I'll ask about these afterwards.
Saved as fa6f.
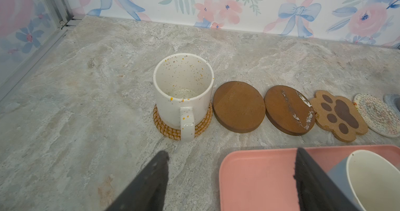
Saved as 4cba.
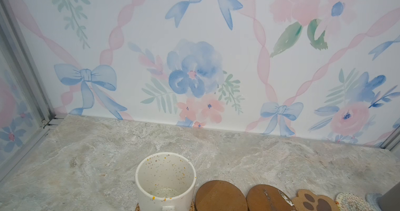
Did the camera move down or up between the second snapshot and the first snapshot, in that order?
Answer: down
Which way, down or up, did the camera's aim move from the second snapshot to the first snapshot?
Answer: down
